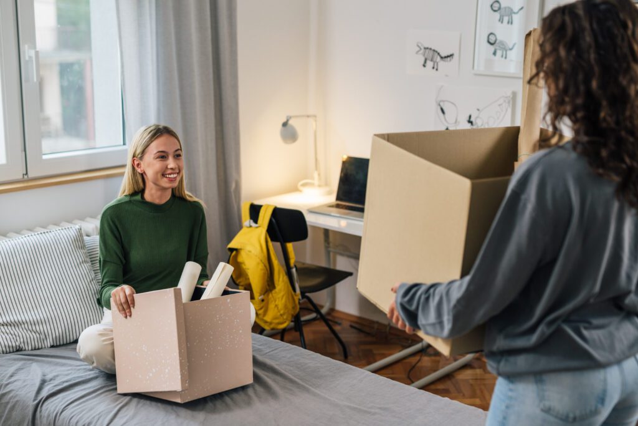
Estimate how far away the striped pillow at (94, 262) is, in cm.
262.5
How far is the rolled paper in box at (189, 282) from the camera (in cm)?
209.0
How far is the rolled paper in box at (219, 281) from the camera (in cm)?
205.9
